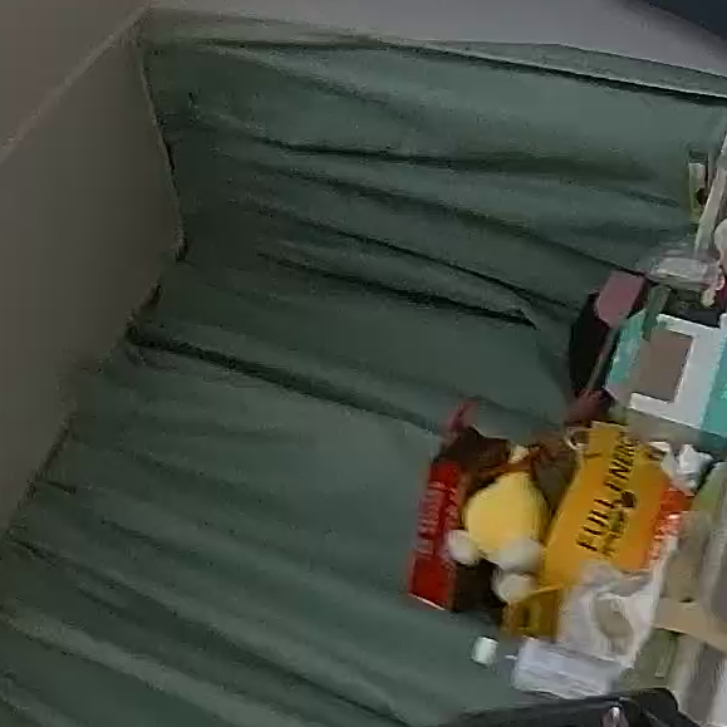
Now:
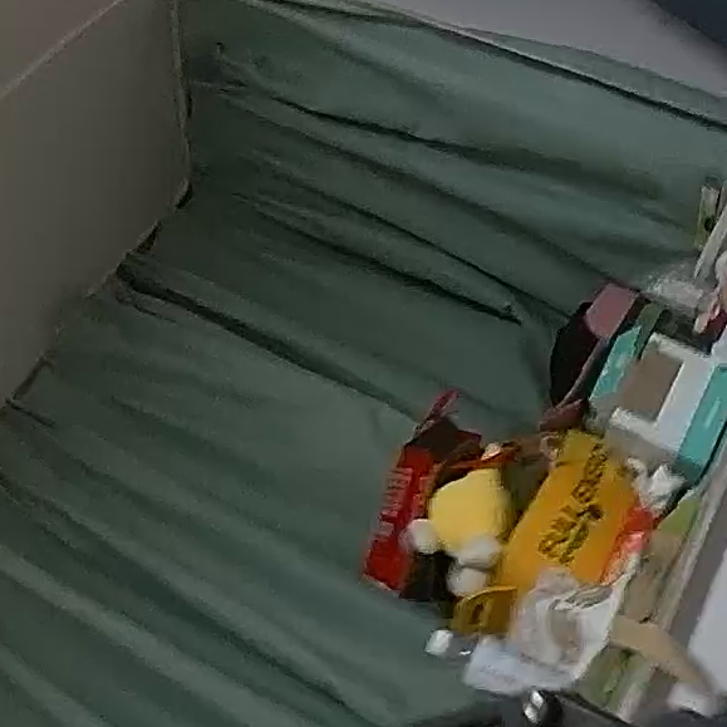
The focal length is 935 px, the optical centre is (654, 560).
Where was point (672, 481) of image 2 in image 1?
[699, 458]
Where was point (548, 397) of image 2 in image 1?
[569, 393]
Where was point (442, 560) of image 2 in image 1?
[485, 569]
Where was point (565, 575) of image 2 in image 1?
[607, 566]
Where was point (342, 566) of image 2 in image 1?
[385, 589]
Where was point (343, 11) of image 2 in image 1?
[306, 44]
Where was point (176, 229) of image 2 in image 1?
[177, 281]
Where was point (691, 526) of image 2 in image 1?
[721, 501]
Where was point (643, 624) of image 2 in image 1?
[686, 605]
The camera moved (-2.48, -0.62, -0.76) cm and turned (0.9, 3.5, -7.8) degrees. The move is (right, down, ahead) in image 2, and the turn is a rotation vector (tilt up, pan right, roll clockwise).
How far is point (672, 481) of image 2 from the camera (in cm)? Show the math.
In image 1: (699, 458)
Lens distortion: small
Corrected for the turn = (699, 458) rotated by (-0.9, -3.5, 7.8) degrees = (654, 476)
Parallax in x = 654 - 672 = -18 px
Pixels from centre = 654 - 654 = 0 px
Depth = (focal length * move right - pixels from centre * move ahead) / parallax = (935 * (-2.48) - 0 * (-0.76)) / (-18) = (-2318.8 - 0) / (-18) = -2318.8 / (-18) = 128.8 cm
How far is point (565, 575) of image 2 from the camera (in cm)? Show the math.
In image 1: (607, 566)
Lens distortion: small
Corrected for the turn = (607, 566) rotated by (-0.9, -3.5, 7.8) degrees = (548, 570)
Parallax in x = 548 - 565 = -17 px
Pixels from centre = 548 - 654 = -106 px
Depth = (focal length * move right - pixels from centre * move ahead) / parallax = (935 * (-2.48) - (-106) * (-0.76)) / (-17) = (-2318.8 - 80.56) / (-17) = -2399.36 / (-17) = 141.1 cm
